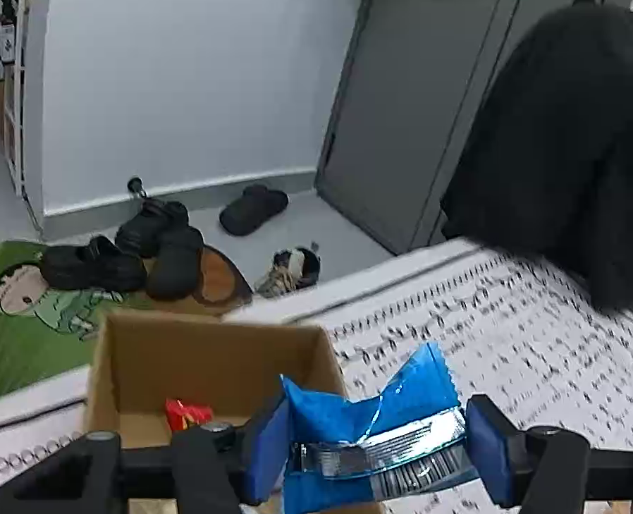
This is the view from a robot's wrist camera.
How far does point column 287, row 207 lie from the point of view of this shot? [metres]
Answer: 1.65 meters.
What's the z-distance of point column 169, row 218 from the camera? [metres]
Answer: 1.31 meters.
Point column 50, row 56 is how far from the camera? [metres]
Answer: 1.01 meters.
In terms of depth, which comes first from the camera: point column 406, row 118 or point column 70, row 257?
Answer: Point column 70, row 257.
